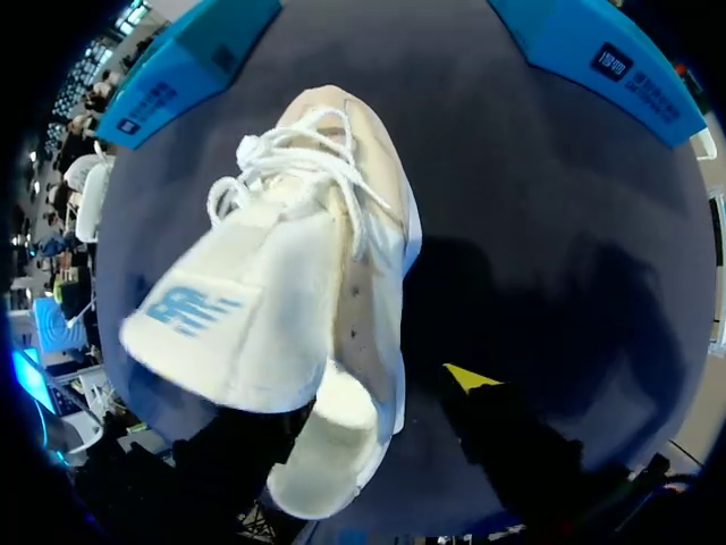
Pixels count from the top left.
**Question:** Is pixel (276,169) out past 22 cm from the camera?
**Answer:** No

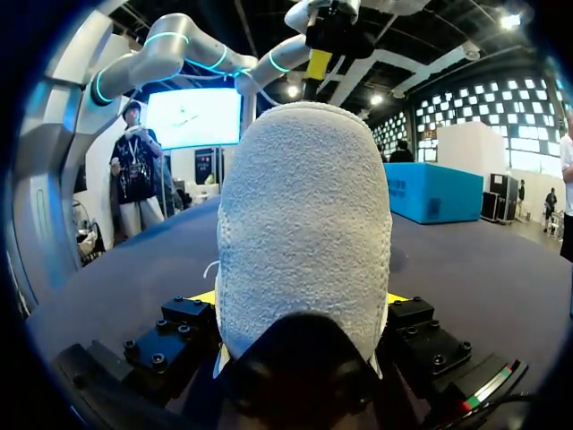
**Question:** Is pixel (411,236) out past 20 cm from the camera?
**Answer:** Yes

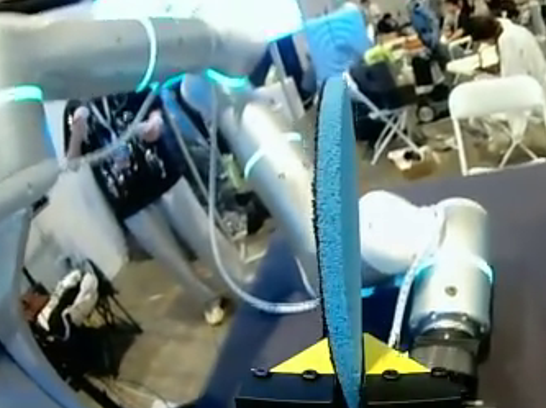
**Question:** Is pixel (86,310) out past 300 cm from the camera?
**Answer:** No

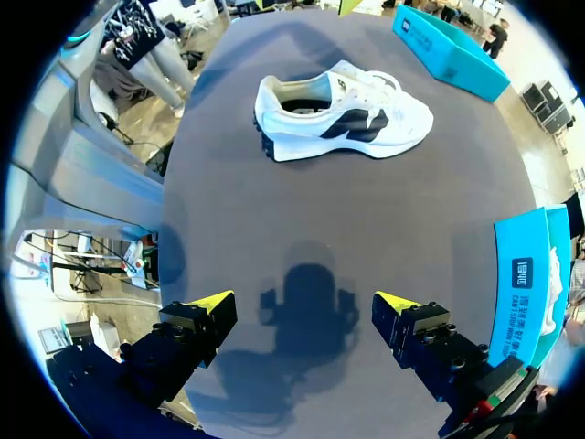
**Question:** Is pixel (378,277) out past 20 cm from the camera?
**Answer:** Yes

